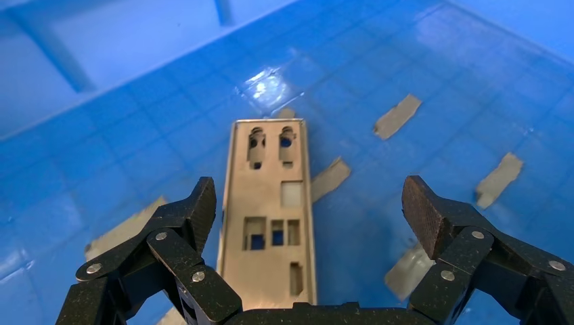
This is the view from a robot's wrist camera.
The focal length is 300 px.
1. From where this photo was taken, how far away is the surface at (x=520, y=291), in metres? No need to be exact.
Approx. 0.09 m.
